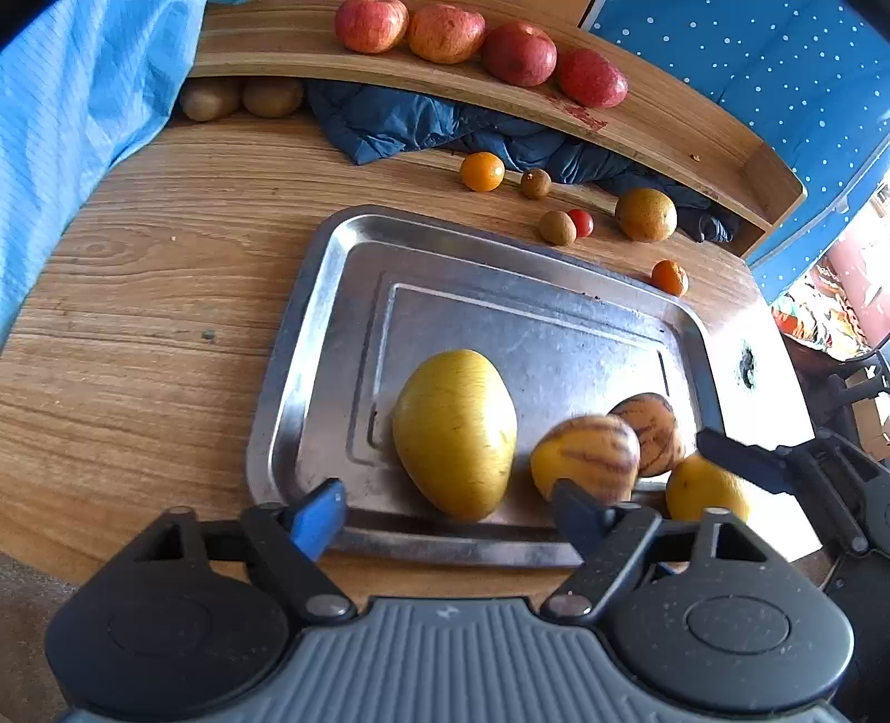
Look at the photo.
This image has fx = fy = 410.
If the wrist camera were rolled a half turn about its viewing axis before the shot, which side of the striped fruit located at x=594, y=450 would the yellow fruit located at x=452, y=415 appear on, right or left?
Answer:
right
Does dragging the striped fruit located at x=594, y=450 leftward take it away from the middle of the image?
Answer:
no
